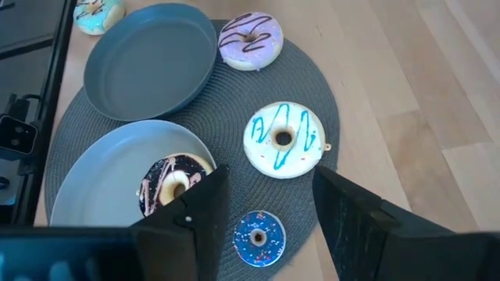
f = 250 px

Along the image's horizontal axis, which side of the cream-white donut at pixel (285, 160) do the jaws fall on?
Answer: left
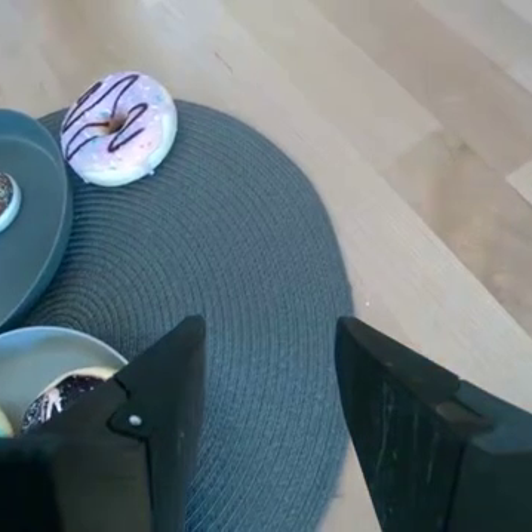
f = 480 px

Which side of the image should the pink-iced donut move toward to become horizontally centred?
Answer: right
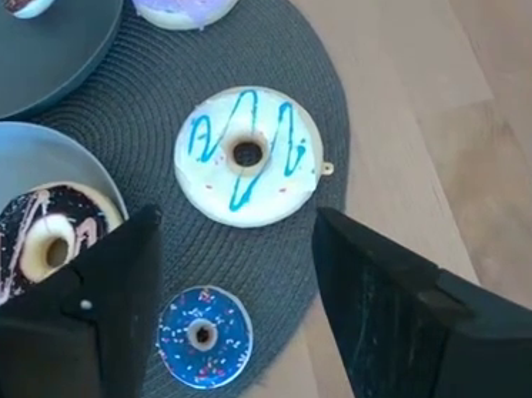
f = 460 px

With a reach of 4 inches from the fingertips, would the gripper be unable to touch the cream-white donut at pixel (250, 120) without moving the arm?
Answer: yes
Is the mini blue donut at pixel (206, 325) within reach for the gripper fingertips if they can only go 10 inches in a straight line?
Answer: yes
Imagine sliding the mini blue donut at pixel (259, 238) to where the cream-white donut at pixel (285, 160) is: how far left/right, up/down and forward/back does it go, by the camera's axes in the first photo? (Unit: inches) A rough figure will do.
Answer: right 1, up 3, forward 0
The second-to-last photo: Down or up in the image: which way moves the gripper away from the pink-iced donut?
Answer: down
